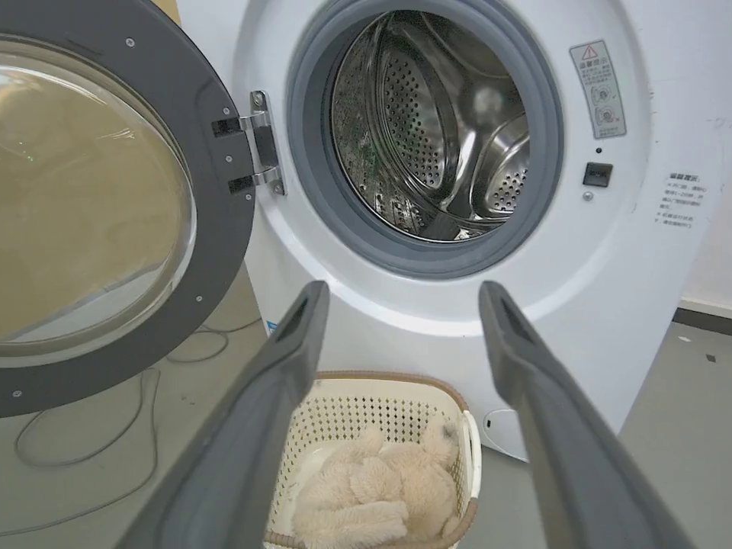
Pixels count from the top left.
(1) Tell me the distance between the surface at <178, 149> and the surface at <262, 205>. Roughly is fine.
Solution: 16 cm
(2) Tell me the distance between the surface at <725, 229> and the surface at <309, 22>. Roughly is fine.
Solution: 87 cm
(3) Tell me the distance between the surface at <128, 361> and the surface at <32, 235>. Roughly is fine.
Solution: 19 cm
(4) What is the depth value of the surface at <32, 235>? Roughly is fine.
Solution: 38 cm
